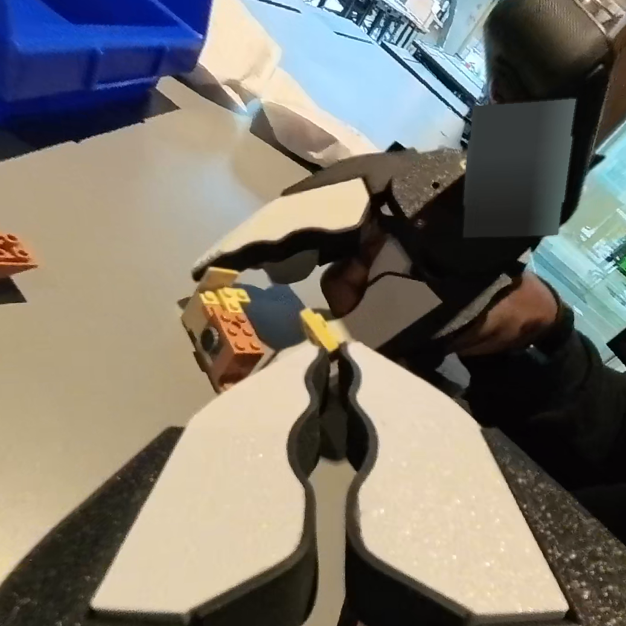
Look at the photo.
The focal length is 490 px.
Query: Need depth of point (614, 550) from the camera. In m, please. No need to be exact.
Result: 0.06 m.
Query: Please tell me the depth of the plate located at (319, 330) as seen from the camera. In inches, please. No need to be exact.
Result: 6 in.
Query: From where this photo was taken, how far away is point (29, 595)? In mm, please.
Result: 61 mm.
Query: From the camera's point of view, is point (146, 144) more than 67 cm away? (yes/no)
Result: No.
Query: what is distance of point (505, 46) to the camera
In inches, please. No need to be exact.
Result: 7 in.
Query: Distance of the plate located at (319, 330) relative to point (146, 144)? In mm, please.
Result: 258 mm.
